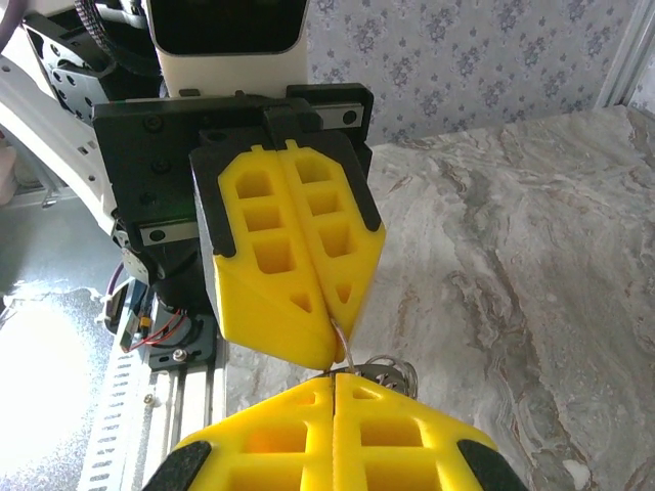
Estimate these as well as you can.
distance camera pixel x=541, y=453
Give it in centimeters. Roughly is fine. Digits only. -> 33
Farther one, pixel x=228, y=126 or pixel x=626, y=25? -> pixel x=626, y=25
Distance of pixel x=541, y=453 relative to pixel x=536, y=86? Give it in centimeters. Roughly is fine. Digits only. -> 64
